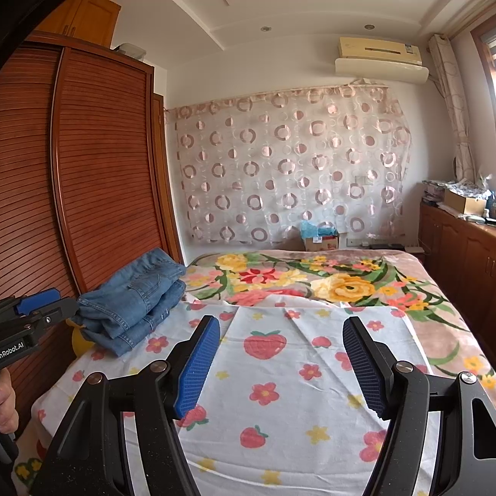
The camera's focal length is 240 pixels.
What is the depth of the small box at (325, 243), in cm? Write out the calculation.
True size ~ 28.3 cm
Edge pixels: (304, 245), (338, 242)
Size in pixels = sqrt((338 - 304)**2 + (245 - 242)**2) = 34 px
Distance = focal length * true size / size in pixels = 240 * 28.3 / 34 = 199.8 cm
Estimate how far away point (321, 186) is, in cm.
203.1
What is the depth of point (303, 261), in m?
1.471
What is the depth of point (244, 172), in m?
2.054
